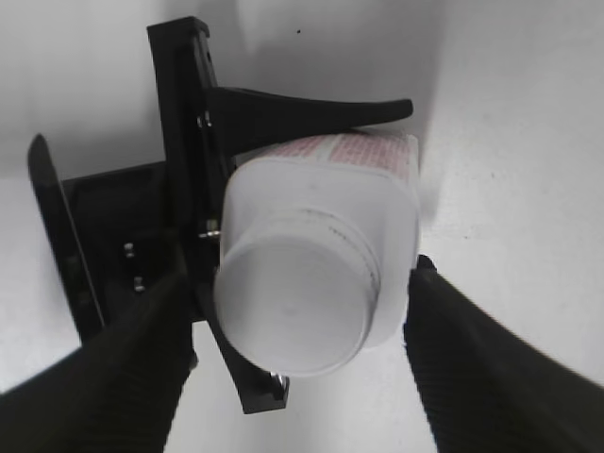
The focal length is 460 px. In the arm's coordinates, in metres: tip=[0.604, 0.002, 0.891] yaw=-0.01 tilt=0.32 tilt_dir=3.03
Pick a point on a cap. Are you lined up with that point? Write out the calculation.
Cap: at (297, 302)
Where the gripper would land: (299, 305)
Offset right in the picture ≈ 0.003 m
Offset up in the picture ≈ 0.010 m
Picture right, in the arm's axes = (cos(yaw), sin(yaw)) = (cos(-0.01), sin(-0.01)) = (1.000, -0.010)
Picture up, in the arm's axes = (-sin(yaw), cos(yaw)) = (0.010, 1.000)
Move = offset right × picture right + offset up × picture up = 0.003 × (1.000, -0.010) + 0.010 × (0.010, 1.000) = (0.003, 0.010) m
Target = tip + move = (0.604, 0.002) + (0.003, 0.010) = (0.607, 0.012) m
Length of the move = √(0.003² + 0.010²) = 0.010 m
Lined up (within 0.02 m)? 0.010 < 0.02, so yes
